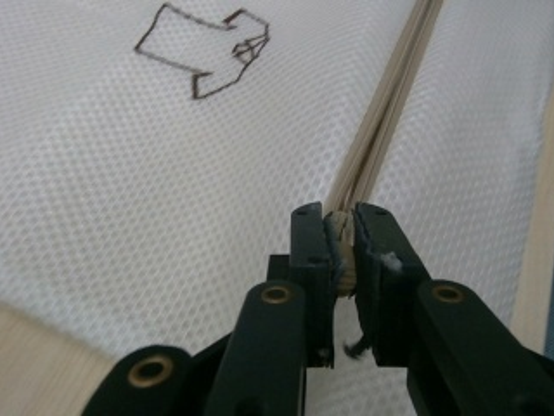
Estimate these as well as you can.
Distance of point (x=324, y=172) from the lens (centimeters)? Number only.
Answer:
16.8
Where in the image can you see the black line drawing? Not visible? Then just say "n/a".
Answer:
(x=205, y=54)
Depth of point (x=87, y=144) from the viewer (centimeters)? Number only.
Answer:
17.3
